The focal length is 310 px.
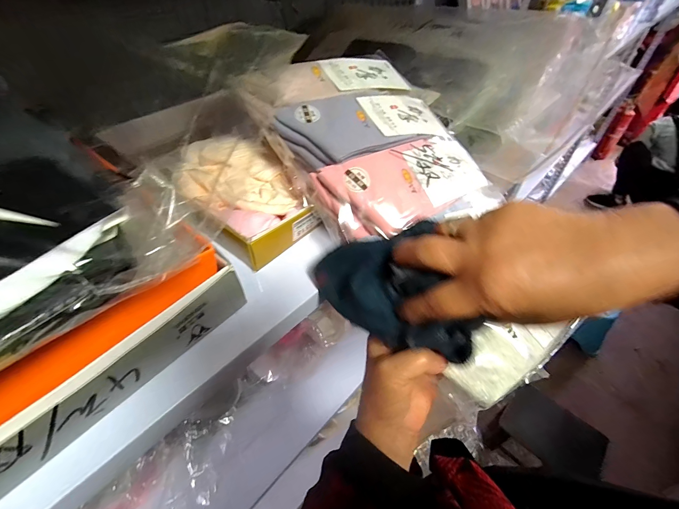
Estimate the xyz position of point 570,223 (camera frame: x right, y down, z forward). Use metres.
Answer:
(0.132, -0.018, 0.176)

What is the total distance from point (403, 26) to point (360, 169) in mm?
413

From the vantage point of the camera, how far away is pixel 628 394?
124.5 cm

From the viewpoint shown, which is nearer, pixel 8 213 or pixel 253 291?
pixel 8 213

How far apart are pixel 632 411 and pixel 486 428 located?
25.51 inches

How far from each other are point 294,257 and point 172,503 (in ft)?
1.654

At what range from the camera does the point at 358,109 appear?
323 mm

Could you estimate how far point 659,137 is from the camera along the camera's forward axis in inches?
73.18

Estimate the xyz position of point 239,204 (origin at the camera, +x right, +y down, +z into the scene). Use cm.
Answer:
(-10.2, -5.1, 31.4)

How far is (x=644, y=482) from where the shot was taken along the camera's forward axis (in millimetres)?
1226

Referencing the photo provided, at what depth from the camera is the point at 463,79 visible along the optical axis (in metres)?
0.433

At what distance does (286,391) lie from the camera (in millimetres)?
634

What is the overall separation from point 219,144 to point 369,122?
195 mm

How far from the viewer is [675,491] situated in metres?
0.861

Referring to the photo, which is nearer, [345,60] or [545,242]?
[545,242]

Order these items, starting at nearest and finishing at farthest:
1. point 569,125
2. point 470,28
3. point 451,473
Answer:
point 451,473 < point 470,28 < point 569,125

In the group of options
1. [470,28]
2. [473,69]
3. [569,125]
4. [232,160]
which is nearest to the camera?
[232,160]

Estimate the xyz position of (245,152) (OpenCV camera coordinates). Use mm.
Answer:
(-114, -125, 375)

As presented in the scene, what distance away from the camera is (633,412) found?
1238mm

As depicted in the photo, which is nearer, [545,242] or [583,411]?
[545,242]

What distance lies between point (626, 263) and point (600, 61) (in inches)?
74.70

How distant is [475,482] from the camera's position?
0.233 m

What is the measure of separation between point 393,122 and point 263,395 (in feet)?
1.754
